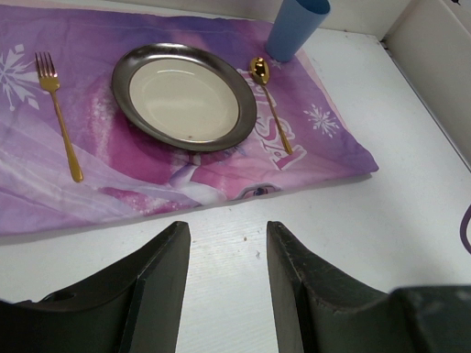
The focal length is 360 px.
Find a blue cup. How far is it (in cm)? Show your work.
Position in the image: (305, 8)
Edges: (277, 14), (312, 33)
Apparent span = √((312 − 277)² + (33 − 14)²) = 40 px
Real span ≈ 7.3 cm
Distance from the camera = focal length × real span / apparent span = 360 × 7.3 / 40 = 65.7 cm
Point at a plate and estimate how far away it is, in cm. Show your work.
Position in the image: (179, 92)
Edges: (113, 73), (254, 120)
Apparent span = √((254 − 113)² + (120 − 73)²) = 149 px
Real span ≈ 21.9 cm
Distance from the camera = focal length × real span / apparent span = 360 × 21.9 / 149 = 52.9 cm
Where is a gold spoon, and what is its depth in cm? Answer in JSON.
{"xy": [258, 66], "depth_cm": 65.5}
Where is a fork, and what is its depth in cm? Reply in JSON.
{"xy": [45, 66], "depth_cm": 50.1}
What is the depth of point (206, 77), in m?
0.598
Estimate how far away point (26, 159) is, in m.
0.424
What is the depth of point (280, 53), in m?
0.703
